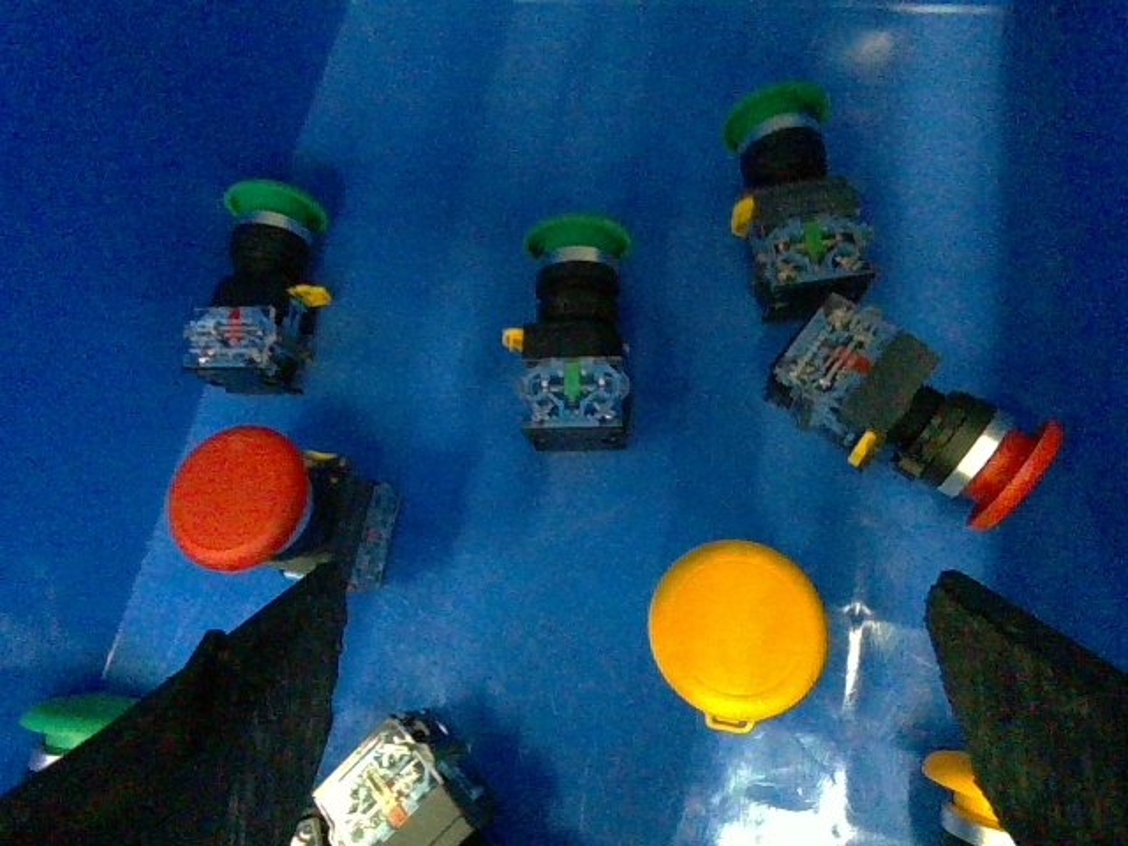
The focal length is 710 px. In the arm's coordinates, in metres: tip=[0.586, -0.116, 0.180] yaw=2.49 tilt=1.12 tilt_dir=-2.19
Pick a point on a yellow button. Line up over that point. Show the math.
Yellow button: at (737, 628)
Where the gripper would land: (610, 744)
Error right in the picture ≈ 0.025 m
Error up in the picture ≈ 0.007 m
Picture right, in the arm's axes = (cos(yaw), sin(yaw)) = (cos(2.49), sin(2.49)) = (-0.795, 0.606)
Picture up, in the arm's axes = (-sin(yaw), cos(yaw)) = (-0.606, -0.795)
Move = error right × picture right + error up × picture up = 0.025 × (-0.795, 0.606) + 0.007 × (-0.606, -0.795) = (-0.024, 0.010) m
Target = tip + move = (0.586, -0.116) + (-0.024, 0.010) = (0.562, -0.106) m
Length of the move = √((-0.024)² + 0.010²) = 0.026 m
Lined up before moving (within 0.02 m)? 0.026 ≥ 0.02, so no
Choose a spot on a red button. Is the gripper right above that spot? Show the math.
Red button: at (237, 497)
Where the gripper would land: (610, 744)
Error right in the picture ≈ -0.091 m
Error up in the picture ≈ 0.044 m
Picture right, in the arm's axes = (cos(yaw), sin(yaw)) = (cos(2.49), sin(2.49)) = (-0.795, 0.606)
Picture up, in the arm's axes = (-sin(yaw), cos(yaw)) = (-0.606, -0.795)
Move = error right × picture right + error up × picture up = -0.091 × (-0.795, 0.606) + 0.044 × (-0.606, -0.795) = (0.046, -0.090) m
Target = tip + move = (0.586, -0.116) + (0.046, -0.090) = (0.632, -0.206) m
Length of the move = √(0.046² + (-0.090)²) = 0.101 m
Lined up (within 0.02 m)? 0.101 ≥ 0.02, so no
